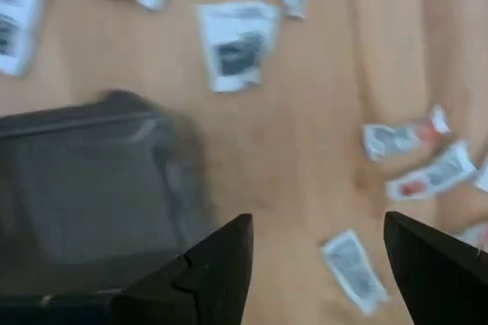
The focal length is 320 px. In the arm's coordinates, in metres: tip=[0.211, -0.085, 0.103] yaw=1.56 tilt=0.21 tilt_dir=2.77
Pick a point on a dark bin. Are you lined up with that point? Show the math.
Dark bin: at (75, 199)
Spot straight below the gripper: (290, 171)
Offset right in the picture ≈ -0.148 m
Offset up in the picture ≈ -0.019 m
Picture right, in the arm's axes = (cos(yaw), sin(yaw)) = (cos(1.56), sin(1.56)) = (0.011, 1.000)
Picture up, in the arm's axes = (-sin(yaw), cos(yaw)) = (-1.000, 0.011)
Move = offset right × picture right + offset up × picture up = -0.148 × (0.011, 1.000) + (-0.019) × (-1.000, 0.011) = (0.017, -0.148) m
Target = tip + move = (0.211, -0.085) + (0.017, -0.148) = (0.228, -0.233) m
Length of the move = √(0.017² + (-0.148)²) = 0.149 m
Lined up (within 0.02 m)? 0.149 ≥ 0.02, so no
